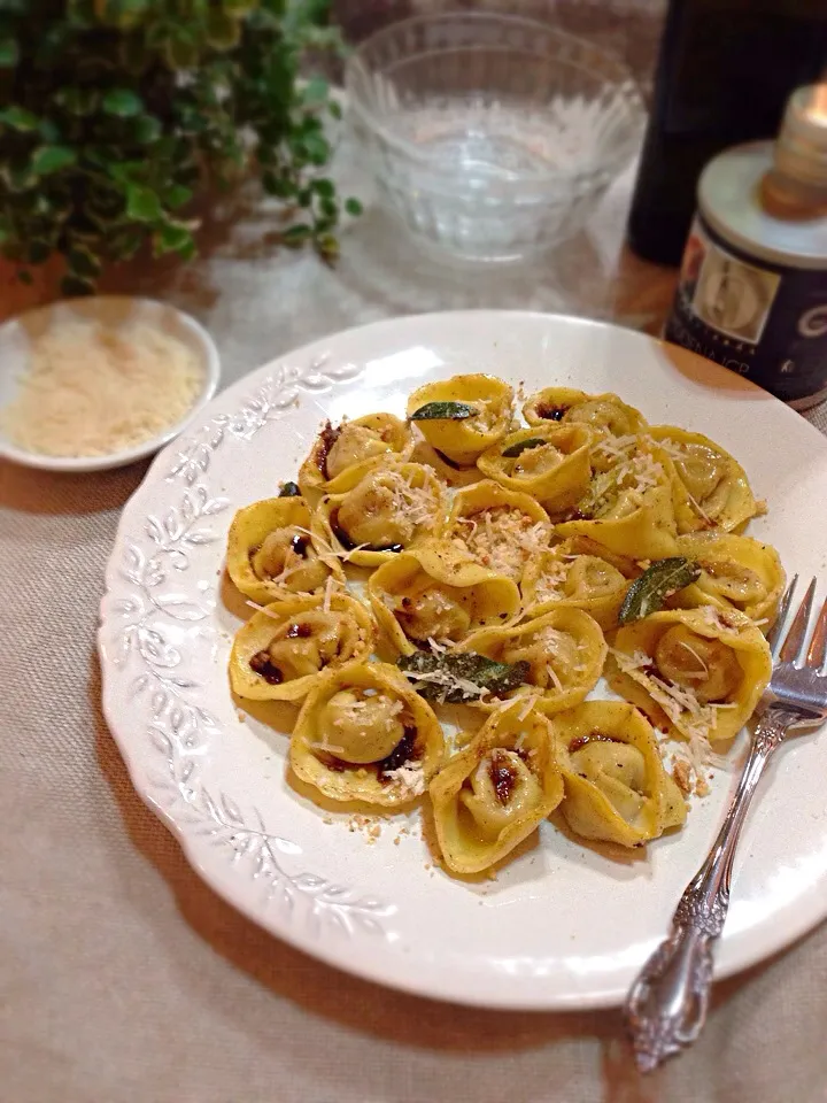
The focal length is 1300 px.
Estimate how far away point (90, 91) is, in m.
0.53
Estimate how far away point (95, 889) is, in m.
0.41
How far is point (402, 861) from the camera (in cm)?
39.8
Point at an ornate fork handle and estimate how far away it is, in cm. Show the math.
Position in the image: (697, 926)
Opposite edges: (642, 1071), (780, 706)
Apparent size = √((780 − 642)² + (1071 − 706)²) = 390 px
Actual size ≈ 11.1 cm
Depth = focal length × actual size ÷ apparent size = 1300 × 11.1 ÷ 390 = 37.0 cm
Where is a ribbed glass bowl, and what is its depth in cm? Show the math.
Position in the image: (491, 129)
Opposite edges: (348, 97), (628, 159)
Apparent size = √((628 − 348)² + (159 − 97)²) = 287 px
Actual size ≈ 13.8 cm
Depth = focal length × actual size ÷ apparent size = 1300 × 13.8 ÷ 287 = 62.5 cm
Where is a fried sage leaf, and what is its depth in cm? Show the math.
Position in the image: (461, 676)
Opposite edges: (400, 669), (525, 678)
Apparent size = √((525 − 400)² + (678 − 669)²) = 125 px
Actual size ≈ 4.1 cm
Depth = focal length × actual size ÷ apparent size = 1300 × 4.1 ÷ 125 = 42.6 cm
